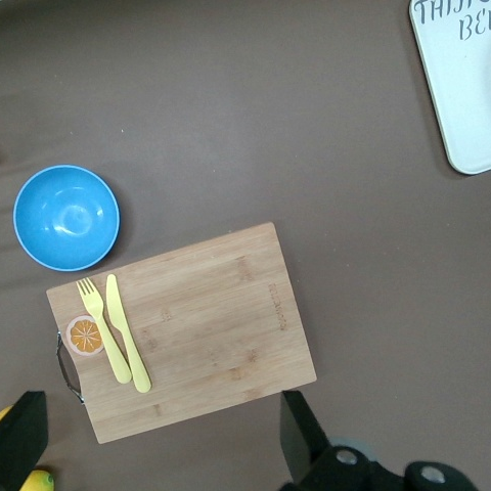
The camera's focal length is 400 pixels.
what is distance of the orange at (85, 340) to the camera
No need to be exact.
549 millimeters
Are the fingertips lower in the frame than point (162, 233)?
yes
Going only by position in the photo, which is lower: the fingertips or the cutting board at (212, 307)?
the fingertips
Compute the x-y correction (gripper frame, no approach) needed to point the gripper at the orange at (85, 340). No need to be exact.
135 millimeters left / 96 millimeters down
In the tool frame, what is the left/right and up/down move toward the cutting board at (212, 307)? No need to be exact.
41 millimeters right / 51 millimeters down
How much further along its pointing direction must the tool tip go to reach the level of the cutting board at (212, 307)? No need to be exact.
383 millimeters
